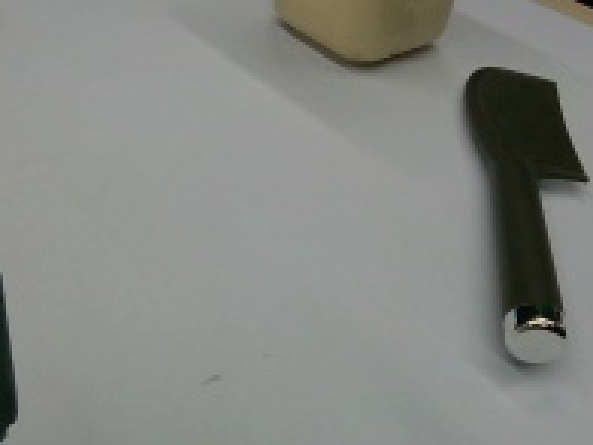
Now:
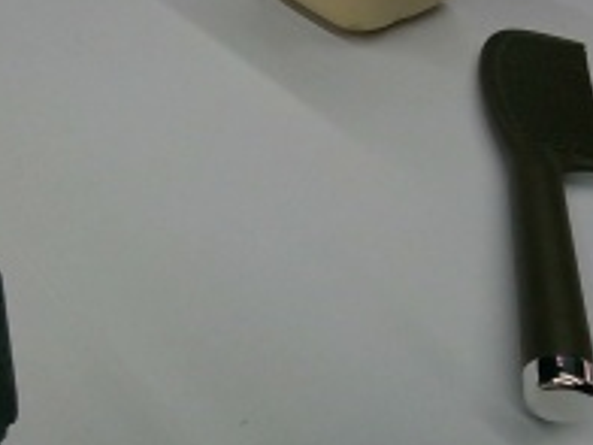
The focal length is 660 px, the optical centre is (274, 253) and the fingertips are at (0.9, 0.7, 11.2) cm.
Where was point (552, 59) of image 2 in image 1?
[527, 90]
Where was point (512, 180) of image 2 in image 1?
[493, 181]
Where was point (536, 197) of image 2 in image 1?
[514, 195]
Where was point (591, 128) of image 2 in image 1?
[561, 145]
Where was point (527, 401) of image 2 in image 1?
[508, 345]
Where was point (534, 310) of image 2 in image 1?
[512, 274]
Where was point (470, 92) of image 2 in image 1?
[457, 114]
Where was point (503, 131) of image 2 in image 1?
[485, 144]
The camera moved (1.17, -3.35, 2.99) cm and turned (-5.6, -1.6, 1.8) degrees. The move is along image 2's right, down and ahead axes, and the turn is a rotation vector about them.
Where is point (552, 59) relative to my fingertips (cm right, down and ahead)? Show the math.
Match in image 1: (527, 90)
Lens distortion: small
With the camera's turn undone = (527, 90) rotated by (5.6, 1.6, -1.8) degrees = (550, 9)
Parallax in y = 9 - 59 = -50 px
Pixels from centre = 9 - 253 = -244 px
Depth = (focal length * move down - pixels from centre * move ahead) / parallax = (660 * (-3.35) - (-244) * 2.99) / (-50) = (-2211 - (-729.56)) / (-50) = -1481.44 / (-50) = 29.6 cm
Right of the camera: about 12.6 cm
Down from the camera: about -8.8 cm
Offset = (right, down, depth) - fingertips = (12.6, -8.8, 29.6) - (0.9, 0.7, 11.2) = (11.7, -9.5, 18.4) cm
Would closing now pinch that exact spot? no
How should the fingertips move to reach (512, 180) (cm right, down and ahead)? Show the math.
Match in image 1: (493, 181)
Lens distortion: small
With the camera's turn undone = (493, 181) rotated by (5.6, 1.6, -1.8) degrees = (514, 106)
Parallax in y = 106 - 180 = -74 px
Pixels from centre = 106 - 253 = -147 px
Depth = (focal length * move down - pixels from centre * move ahead) / parallax = (660 * (-3.35) - (-147) * 2.99) / (-74) = (-2211 - (-439.53)) / (-74) = -1771.47 / (-74) = 23.9 cm
Right of the camera = (x - centre x) * depth / focal length = (512 - 274) * 23.9 / 660 = 8.6 cm
Down from the camera = (y - centre y) * depth / focal length = (180 - 253) * 23.9 / 660 = -2.6 cm
Offset = (right, down, depth) - fingertips = (8.6, -2.6, 23.9) - (0.9, 0.7, 11.2) = (7.7, -3.3, 12.7) cm
Would closing now pinch that exact spot? no
